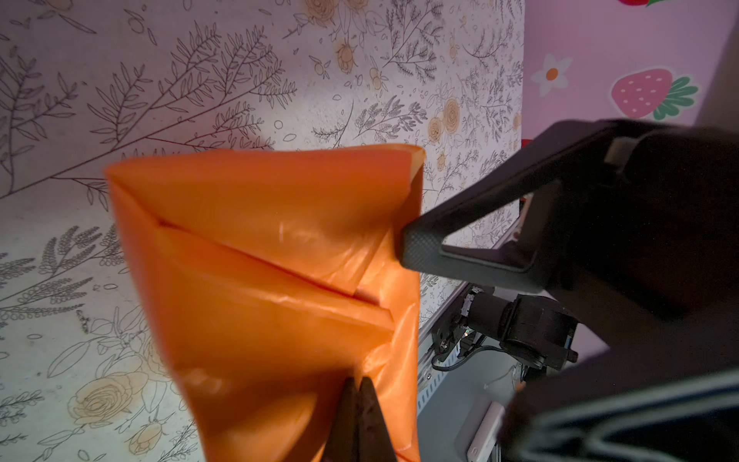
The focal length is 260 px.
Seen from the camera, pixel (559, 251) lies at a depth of 98 mm.
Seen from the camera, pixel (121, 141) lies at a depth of 133 mm.
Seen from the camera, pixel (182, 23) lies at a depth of 141 mm.
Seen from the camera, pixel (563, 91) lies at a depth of 462 mm.
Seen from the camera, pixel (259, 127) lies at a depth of 176 mm.
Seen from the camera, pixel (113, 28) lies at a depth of 125 mm.
